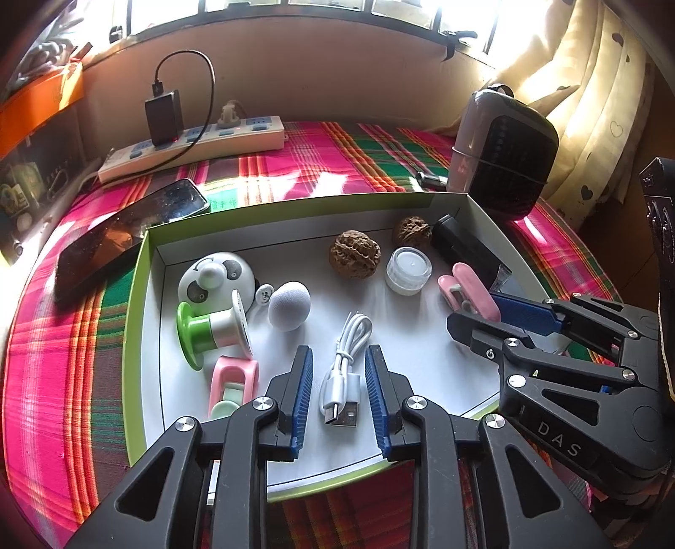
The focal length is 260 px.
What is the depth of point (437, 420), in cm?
6.8
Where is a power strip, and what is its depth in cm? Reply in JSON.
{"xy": [254, 134], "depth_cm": 25.2}
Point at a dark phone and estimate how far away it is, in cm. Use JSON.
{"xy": [167, 205], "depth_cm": 17.8}
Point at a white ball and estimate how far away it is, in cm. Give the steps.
Location: (289, 303)
Opposite edges: (268, 306), (310, 306)
Size in pixels = 310 - 268 = 42 px
Physical size ≈ 2.1 cm
Depth = focal length × physical size / size in pixels = 260 × 2.1 / 42 = 13.0 cm
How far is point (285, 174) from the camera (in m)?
0.238
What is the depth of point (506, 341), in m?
0.099
